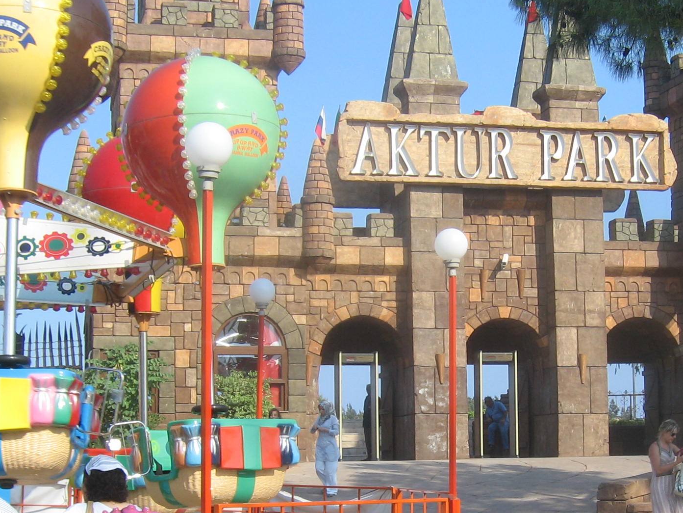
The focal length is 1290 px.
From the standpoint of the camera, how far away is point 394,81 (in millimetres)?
31221

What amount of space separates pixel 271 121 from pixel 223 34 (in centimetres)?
1563

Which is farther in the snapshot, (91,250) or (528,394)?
(528,394)

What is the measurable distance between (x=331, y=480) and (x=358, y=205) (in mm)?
11490

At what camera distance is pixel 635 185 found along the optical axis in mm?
25452

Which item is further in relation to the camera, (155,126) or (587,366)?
(587,366)

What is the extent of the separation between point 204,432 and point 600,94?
2041 cm

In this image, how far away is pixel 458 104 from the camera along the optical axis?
25969 mm

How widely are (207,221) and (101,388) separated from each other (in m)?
15.0

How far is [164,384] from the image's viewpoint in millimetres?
24057

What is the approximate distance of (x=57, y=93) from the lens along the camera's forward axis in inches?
363

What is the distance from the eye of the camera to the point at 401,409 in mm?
25539

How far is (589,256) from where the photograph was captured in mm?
25575

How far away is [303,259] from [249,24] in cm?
504

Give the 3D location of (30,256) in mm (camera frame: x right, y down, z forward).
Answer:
(-2675, 12, 11594)

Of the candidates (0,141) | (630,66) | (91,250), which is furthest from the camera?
(630,66)

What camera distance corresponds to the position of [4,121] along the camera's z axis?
9.06 m

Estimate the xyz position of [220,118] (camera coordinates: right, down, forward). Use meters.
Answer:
(-0.91, -1.05, 10.08)

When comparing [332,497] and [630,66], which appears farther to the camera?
[630,66]

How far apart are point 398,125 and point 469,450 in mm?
6825

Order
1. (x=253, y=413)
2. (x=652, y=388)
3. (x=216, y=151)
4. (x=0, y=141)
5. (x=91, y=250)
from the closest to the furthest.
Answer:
(x=216, y=151), (x=0, y=141), (x=91, y=250), (x=253, y=413), (x=652, y=388)

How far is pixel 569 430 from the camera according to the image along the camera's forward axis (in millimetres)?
24836

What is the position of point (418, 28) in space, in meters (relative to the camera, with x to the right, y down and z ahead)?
(1.66, -4.83, 27.63)
